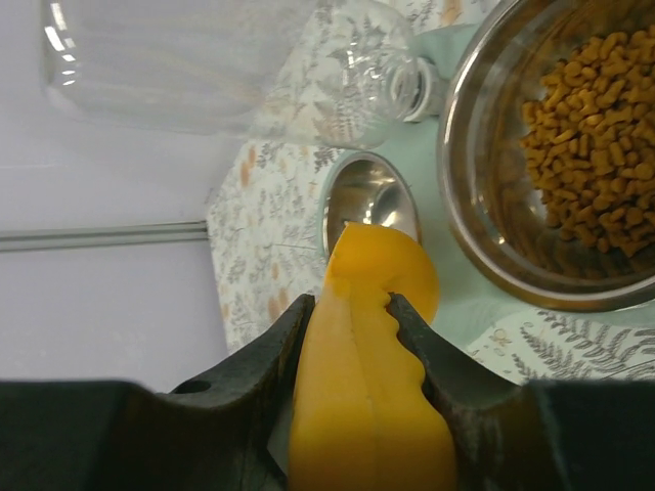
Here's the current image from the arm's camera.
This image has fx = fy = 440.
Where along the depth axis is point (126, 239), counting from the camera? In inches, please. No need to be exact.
34 inches from the camera.

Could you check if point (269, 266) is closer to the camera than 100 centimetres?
Yes

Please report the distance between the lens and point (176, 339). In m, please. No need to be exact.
0.84 metres, roughly.

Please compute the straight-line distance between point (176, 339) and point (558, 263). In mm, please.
Roughly 769 millimetres.

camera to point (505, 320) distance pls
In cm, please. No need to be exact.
The depth is 26 centimetres.

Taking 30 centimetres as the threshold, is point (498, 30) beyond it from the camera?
No

